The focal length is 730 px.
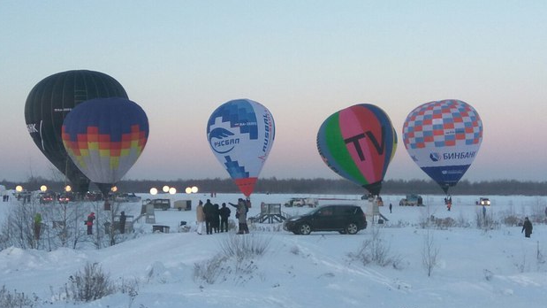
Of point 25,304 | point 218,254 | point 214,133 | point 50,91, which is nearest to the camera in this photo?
point 25,304

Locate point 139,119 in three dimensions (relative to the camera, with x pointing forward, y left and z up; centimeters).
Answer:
(3791, 698, 182)

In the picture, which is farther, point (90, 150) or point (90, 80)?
point (90, 80)

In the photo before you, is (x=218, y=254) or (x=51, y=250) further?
(x=51, y=250)

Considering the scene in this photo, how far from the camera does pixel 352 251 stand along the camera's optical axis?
23.7m

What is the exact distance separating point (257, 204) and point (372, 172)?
38.5 meters

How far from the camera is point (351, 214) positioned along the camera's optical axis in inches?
1173

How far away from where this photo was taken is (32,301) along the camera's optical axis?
588 inches

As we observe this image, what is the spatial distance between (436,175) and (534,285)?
65.6 ft

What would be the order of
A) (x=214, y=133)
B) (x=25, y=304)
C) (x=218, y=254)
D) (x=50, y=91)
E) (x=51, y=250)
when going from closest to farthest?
(x=25, y=304), (x=218, y=254), (x=51, y=250), (x=214, y=133), (x=50, y=91)

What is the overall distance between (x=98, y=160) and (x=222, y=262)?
1792cm

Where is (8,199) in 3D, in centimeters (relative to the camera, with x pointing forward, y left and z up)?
(7832, 2831, -484)

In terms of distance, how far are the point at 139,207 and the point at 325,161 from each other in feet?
86.3

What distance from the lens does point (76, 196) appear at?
124ft

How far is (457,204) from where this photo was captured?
229 feet

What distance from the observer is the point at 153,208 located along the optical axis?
50754mm

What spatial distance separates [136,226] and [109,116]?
22.3 ft

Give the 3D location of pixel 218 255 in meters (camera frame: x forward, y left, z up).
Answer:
(21.25, 1.58, -2.92)

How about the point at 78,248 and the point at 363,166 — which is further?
the point at 363,166

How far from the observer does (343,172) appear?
122 ft

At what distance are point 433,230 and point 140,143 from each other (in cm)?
1558

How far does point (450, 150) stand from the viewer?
127ft

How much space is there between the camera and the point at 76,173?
1693 inches
